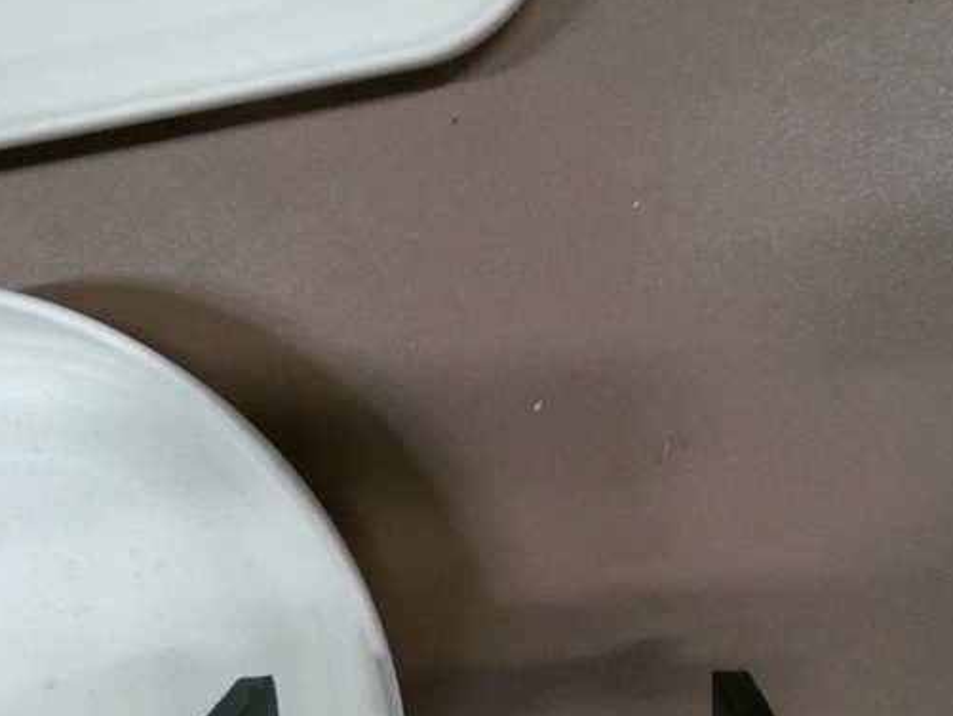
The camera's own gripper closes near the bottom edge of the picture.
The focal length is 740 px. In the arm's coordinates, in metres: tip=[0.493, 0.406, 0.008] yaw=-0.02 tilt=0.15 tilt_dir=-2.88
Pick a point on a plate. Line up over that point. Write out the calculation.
Plate: at (132, 556)
Going straight down, the gripper lands at: (507, 657)
Gap right in the picture ~ -0.091 m
Gap up in the picture ~ 0.025 m
Picture right, in the arm's axes = (cos(yaw), sin(yaw)) = (cos(-0.02), sin(-0.02)) = (1.000, -0.020)
Picture up, in the arm's axes = (-sin(yaw), cos(yaw)) = (0.020, 1.000)
Move = gap right * picture right + gap up * picture up = -0.091 * (1.000, -0.020) + 0.025 * (0.020, 1.000) = (-0.090, 0.027) m
New position = tip + move = (0.493, 0.406) + (-0.090, 0.027) = (0.403, 0.433) m
Length of the move = sqrt((-0.090)**2 + 0.027**2) = 0.094 m
Lined up to begin with (within 0.02 m)? 0.094 >= 0.02, so no
